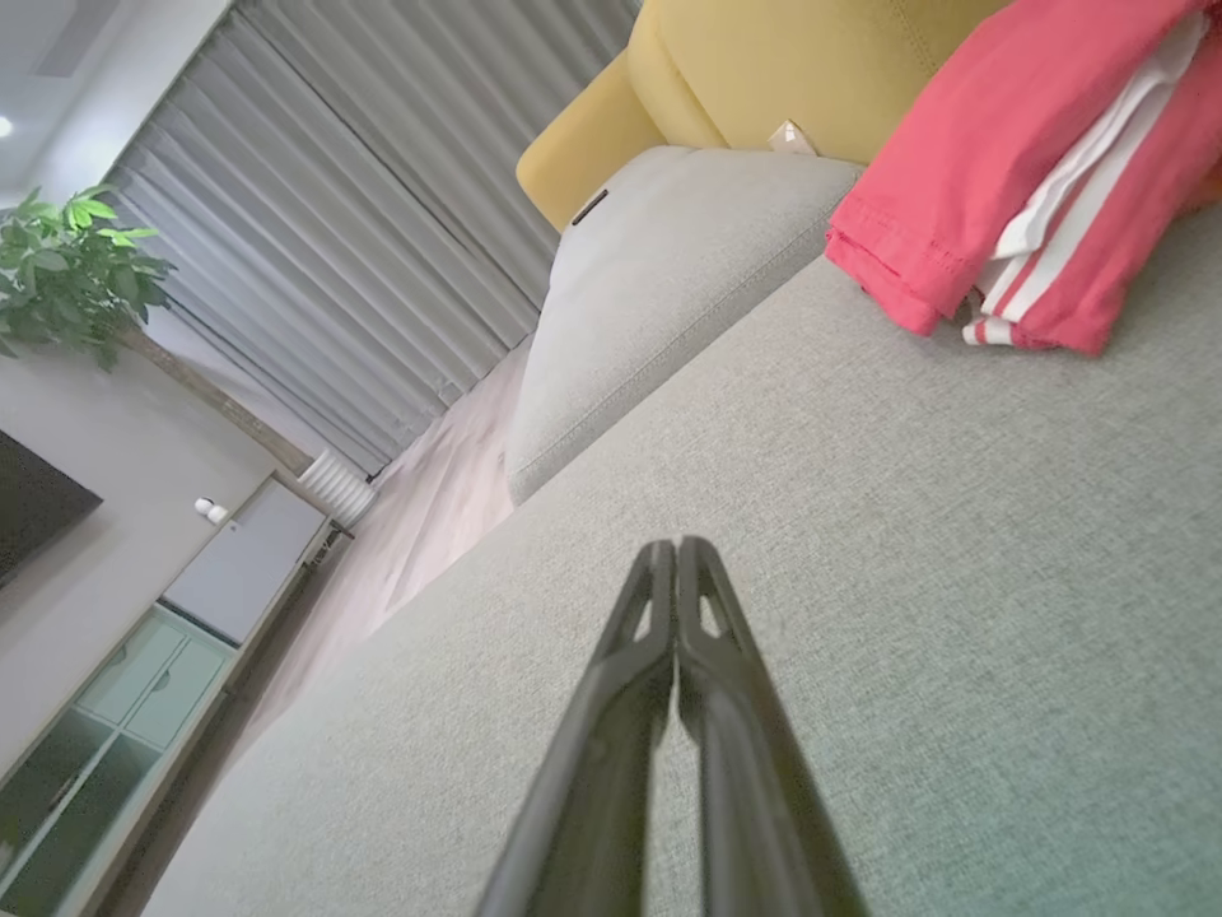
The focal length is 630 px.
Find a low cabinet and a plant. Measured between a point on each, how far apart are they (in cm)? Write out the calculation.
Low cabinet: at (136, 689), depth ≈ 194.0 cm
Plant: at (65, 269), depth ≈ 258.1 cm
Gap in the image plane ≈ 184.3 cm
Depth gap = 258.1 − 194.0 = 64.1 cm
Straight-line distance = √(gap in the image plane² + depth gap²) = √(184.3² + 64.1²) = 195.1 cm
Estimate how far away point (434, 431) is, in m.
3.735
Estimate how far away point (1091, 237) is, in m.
0.194
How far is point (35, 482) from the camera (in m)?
2.262
